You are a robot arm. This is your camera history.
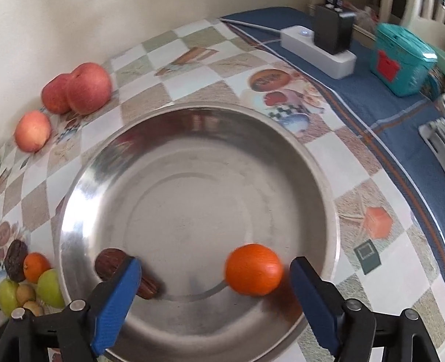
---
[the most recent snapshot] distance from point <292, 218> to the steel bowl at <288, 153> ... 53 mm
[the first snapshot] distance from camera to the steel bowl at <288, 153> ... 179 mm
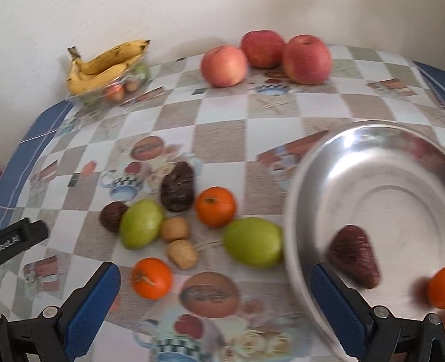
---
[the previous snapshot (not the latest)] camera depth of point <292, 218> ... 175 mm
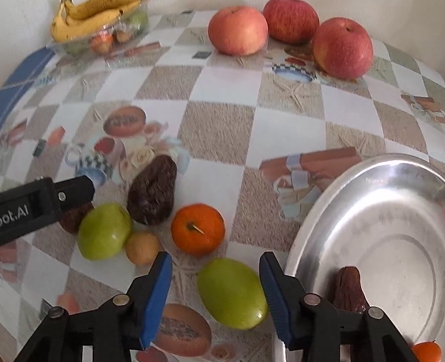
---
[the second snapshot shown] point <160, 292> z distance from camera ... 162 mm
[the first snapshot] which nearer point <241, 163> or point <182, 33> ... point <241, 163>
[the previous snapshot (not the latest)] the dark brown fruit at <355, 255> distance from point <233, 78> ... 289 mm
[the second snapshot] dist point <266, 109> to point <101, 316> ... 279 mm
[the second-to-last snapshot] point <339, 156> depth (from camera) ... 200 mm
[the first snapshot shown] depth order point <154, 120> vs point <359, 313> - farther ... point <154, 120>
